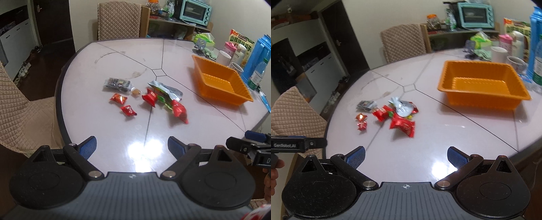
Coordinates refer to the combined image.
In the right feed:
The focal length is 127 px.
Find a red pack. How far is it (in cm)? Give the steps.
Location: (403, 126)
Edge pixels: (391, 119), (414, 130)
Apparent size = √((414 - 391)² + (130 - 119)²) = 25 px
Actual size ≈ 6.6 cm
Depth = focal length · actual size / apparent size = 127 · 6.6 / 25 = 33.5 cm
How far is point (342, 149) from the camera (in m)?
0.355
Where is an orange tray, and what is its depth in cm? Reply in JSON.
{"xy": [442, 84], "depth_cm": 33.2}
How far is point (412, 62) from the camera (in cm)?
67.2
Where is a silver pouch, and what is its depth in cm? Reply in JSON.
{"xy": [403, 107], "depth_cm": 37.6}
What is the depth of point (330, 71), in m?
2.415
